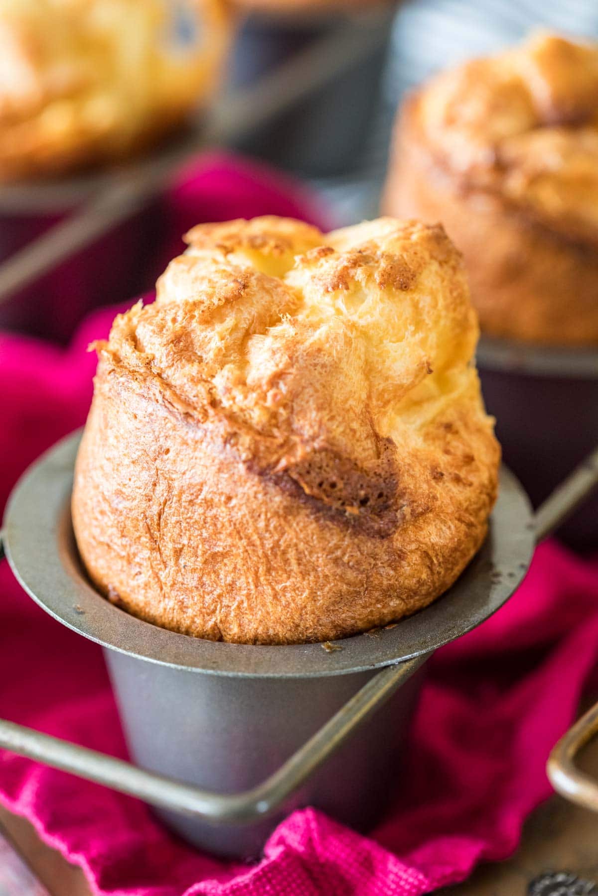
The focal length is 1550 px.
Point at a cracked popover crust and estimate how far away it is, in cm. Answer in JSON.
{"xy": [288, 435], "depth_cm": 26.7}
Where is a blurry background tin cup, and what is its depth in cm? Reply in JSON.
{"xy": [328, 107], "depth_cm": 54.0}
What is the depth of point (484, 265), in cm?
35.6
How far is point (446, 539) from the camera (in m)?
0.278
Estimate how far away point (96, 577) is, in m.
0.283
